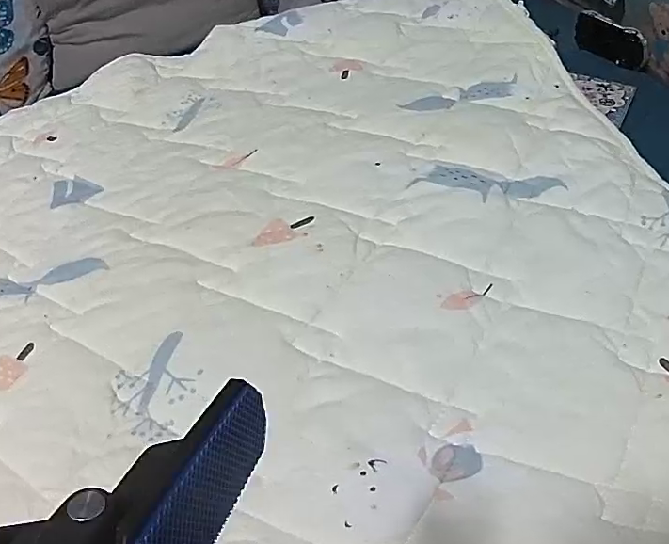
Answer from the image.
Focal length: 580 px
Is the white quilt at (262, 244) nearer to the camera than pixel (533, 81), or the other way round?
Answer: the white quilt at (262, 244)
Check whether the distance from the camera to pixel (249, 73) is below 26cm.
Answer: no
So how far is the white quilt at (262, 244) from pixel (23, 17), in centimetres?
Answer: 147.3cm
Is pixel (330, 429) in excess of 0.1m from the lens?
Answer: yes
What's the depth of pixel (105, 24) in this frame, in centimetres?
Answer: 135.6cm
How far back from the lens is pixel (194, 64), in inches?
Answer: 20.6in
